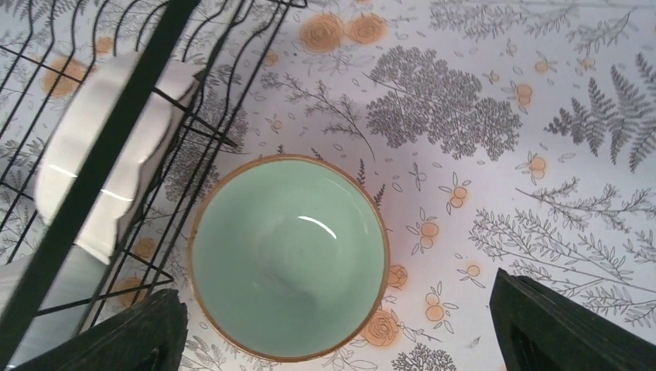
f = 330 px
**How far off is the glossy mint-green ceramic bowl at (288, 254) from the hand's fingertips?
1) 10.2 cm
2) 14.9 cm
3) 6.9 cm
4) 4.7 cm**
2

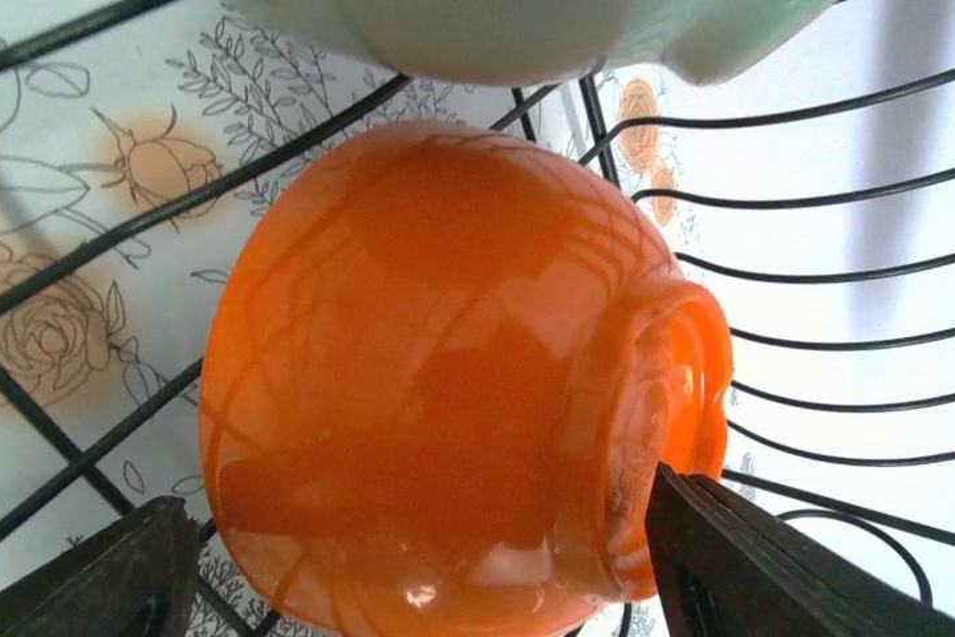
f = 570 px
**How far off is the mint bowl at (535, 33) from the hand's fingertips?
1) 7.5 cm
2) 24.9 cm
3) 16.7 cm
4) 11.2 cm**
1

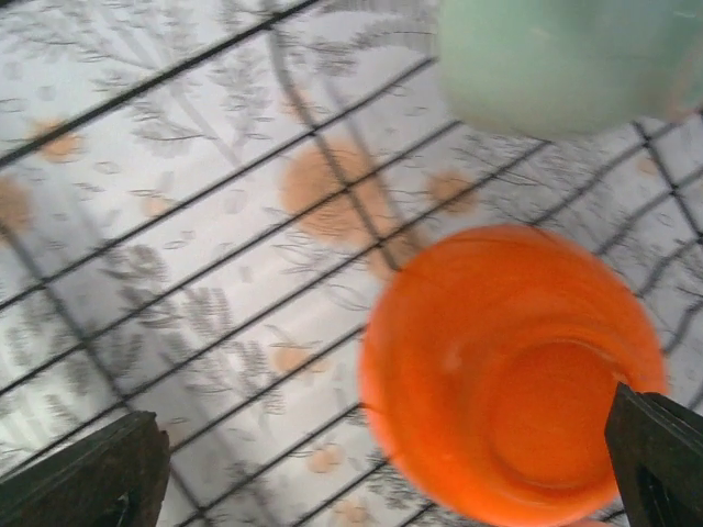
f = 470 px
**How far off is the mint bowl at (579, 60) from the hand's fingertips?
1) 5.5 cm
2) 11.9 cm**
2

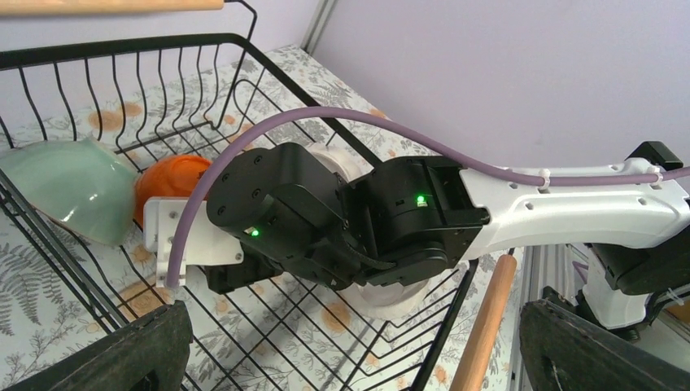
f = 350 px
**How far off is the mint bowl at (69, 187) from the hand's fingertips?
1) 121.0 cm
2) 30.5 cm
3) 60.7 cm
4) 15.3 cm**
2

